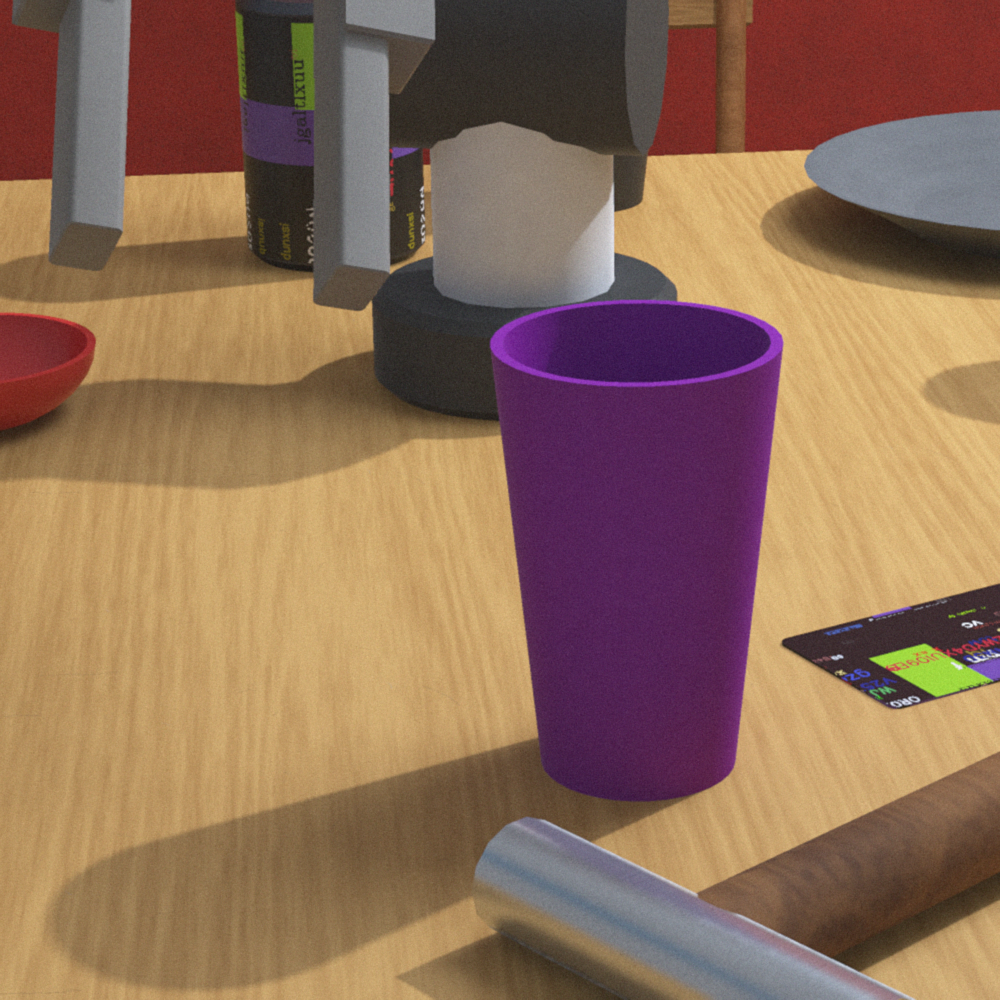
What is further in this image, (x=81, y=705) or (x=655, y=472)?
(x=81, y=705)

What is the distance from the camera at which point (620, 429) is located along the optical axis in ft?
2.175

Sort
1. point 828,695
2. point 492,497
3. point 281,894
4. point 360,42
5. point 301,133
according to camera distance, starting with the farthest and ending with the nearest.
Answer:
point 301,133, point 492,497, point 828,695, point 360,42, point 281,894

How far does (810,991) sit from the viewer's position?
569 mm

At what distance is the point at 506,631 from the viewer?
0.809m

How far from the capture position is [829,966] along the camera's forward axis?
0.576 meters

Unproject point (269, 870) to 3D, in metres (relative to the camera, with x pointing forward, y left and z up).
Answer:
(0.676, 0.055, -0.088)

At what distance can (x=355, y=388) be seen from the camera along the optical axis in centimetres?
102.0

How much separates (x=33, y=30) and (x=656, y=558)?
2.612 metres

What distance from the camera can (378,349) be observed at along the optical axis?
3.309ft

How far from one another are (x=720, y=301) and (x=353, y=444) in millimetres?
211

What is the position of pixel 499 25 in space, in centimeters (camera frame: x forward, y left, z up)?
(94.6, 0.0, 15.7)

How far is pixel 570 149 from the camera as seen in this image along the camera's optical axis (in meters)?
0.973

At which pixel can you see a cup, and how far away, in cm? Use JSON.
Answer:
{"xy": [637, 532], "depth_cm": 67.4}

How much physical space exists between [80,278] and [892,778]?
54.6cm

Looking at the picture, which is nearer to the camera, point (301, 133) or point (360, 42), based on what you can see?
point (360, 42)

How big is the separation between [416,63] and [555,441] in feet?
0.386

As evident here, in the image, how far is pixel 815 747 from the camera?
2.406 ft
